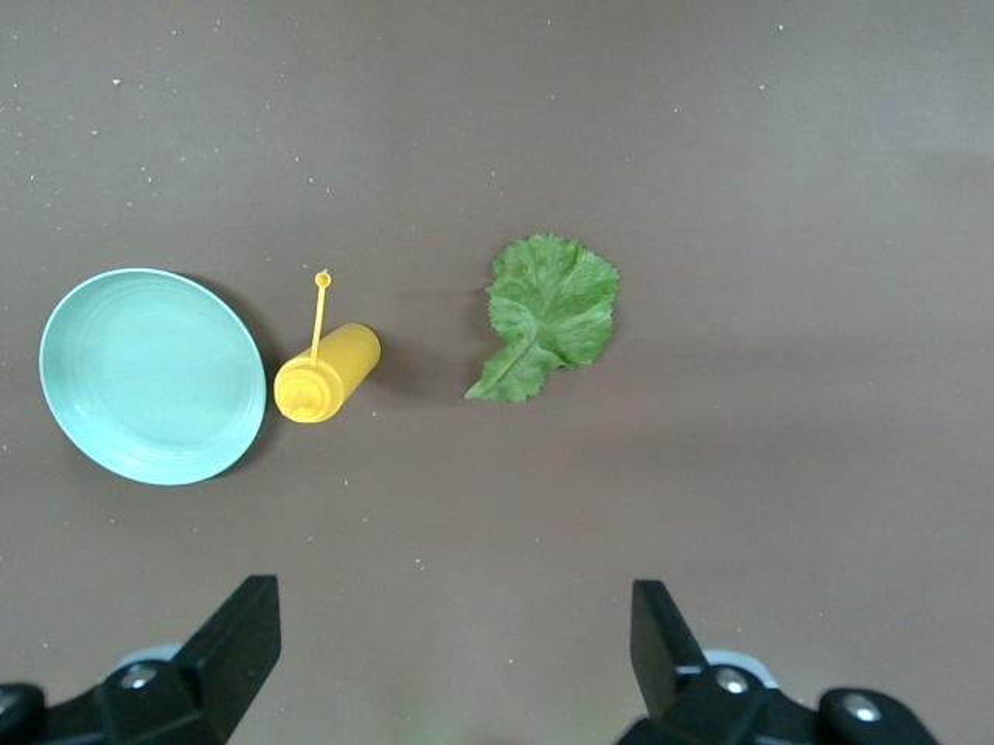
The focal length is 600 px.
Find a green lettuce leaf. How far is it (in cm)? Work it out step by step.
Pixel: (544, 311)
Edges: (531, 398), (564, 237)
Size in the image = √((564 - 531)² + (398 - 237)²) = 164 px
Physical size ≈ 14.6 cm
Distance from the camera = focal length × physical size / size in the image = 600 × 14.6 / 164 = 53.4 cm
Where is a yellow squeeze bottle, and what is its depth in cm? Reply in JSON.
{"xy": [328, 374], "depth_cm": 40.9}
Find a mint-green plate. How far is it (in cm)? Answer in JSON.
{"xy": [152, 377], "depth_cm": 54.7}
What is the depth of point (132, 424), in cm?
55.7
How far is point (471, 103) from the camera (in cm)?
49.7
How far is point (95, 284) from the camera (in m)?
0.508
